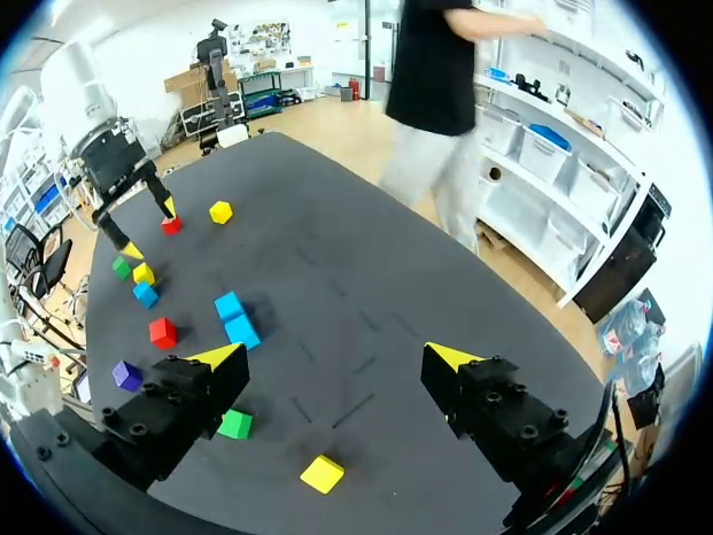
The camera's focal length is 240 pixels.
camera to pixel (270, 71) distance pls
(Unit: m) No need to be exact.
Pixel (270, 71) sits about 2.8 m away.

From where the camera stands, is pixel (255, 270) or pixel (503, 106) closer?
Pixel (255, 270).

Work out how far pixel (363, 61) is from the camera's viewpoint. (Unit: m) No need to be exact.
Around 2.9 m.

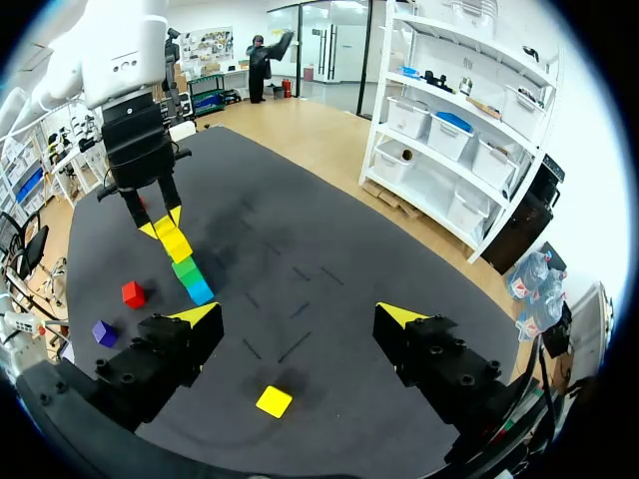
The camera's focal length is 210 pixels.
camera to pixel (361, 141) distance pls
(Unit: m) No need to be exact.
Pixel (361, 141) sits about 2.3 m away.

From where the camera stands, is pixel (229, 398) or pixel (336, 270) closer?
Pixel (229, 398).

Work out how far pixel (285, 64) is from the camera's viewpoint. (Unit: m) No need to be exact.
Around 3.2 m.

